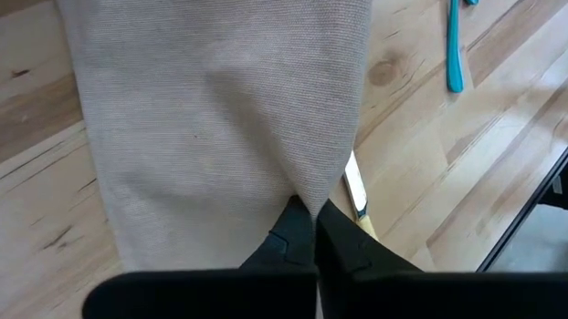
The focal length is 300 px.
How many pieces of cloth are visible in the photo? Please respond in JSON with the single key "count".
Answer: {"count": 1}
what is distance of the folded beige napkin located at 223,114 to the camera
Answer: The depth is 12.6 cm.
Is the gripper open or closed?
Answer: The gripper is closed, with its fingertips brought together.
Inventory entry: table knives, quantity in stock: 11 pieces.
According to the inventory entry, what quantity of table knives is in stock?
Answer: 11 pieces
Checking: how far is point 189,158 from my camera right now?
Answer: It's roughly 13.1 cm from the lens.
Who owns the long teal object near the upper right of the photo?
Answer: The photo does not show who owns the teal object, so I cannot tell.
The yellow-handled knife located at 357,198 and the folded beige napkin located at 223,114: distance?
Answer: Estimated: 12.3 cm.
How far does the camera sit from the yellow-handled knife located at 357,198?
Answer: It's 20.9 cm away.
